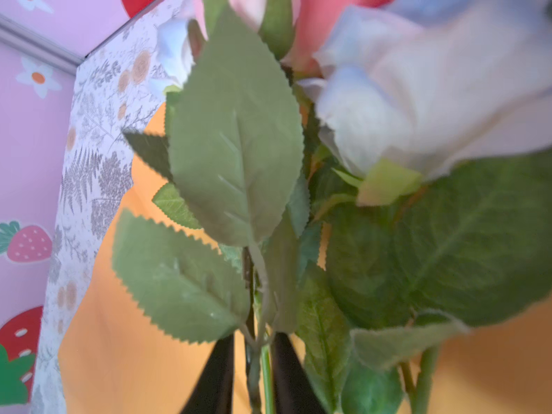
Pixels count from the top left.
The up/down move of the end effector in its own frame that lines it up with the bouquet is 81 mm up.
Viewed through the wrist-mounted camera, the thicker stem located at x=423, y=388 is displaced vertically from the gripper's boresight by 19 mm down.
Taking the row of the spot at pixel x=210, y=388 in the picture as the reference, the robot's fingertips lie above it.
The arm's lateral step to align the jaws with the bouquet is 46 mm to the right.
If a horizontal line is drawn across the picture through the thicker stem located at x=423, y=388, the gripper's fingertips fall above it.
